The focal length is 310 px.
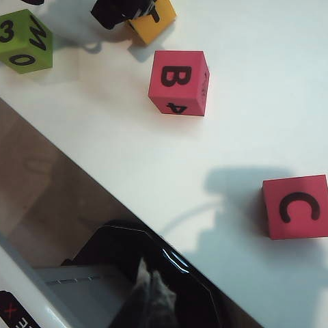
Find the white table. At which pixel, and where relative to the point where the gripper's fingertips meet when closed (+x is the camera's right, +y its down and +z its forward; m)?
[285,82], offset (0.134, -0.125, 0.233)

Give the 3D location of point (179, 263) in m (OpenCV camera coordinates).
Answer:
(0.047, 0.303, 0.949)

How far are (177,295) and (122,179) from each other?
0.68 m

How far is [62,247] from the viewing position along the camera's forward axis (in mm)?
1183

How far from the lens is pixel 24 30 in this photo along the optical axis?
37.5 centimetres

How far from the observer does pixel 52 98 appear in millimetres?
407

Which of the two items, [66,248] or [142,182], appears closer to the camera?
[142,182]

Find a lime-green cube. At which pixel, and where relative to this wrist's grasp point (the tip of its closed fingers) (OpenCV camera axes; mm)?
(22,41), offset (-161, -180, 276)

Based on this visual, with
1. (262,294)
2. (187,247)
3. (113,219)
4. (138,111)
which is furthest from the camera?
(113,219)

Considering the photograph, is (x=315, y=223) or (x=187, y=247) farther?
(x=187, y=247)

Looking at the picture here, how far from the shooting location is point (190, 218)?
12.98 inches

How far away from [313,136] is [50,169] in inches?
43.94

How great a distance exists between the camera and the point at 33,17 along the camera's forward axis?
39.1 centimetres

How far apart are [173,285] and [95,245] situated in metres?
0.28

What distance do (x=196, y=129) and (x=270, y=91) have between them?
8.8 centimetres

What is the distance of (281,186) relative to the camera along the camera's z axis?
0.26 meters

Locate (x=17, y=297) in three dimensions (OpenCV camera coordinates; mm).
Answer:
(-170, 155, 372)

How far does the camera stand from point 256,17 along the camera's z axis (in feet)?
1.16

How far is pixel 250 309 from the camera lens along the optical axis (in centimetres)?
29.8

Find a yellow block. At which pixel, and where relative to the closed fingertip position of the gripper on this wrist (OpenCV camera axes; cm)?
(154,24), offset (-0.6, -19.8, 26.6)
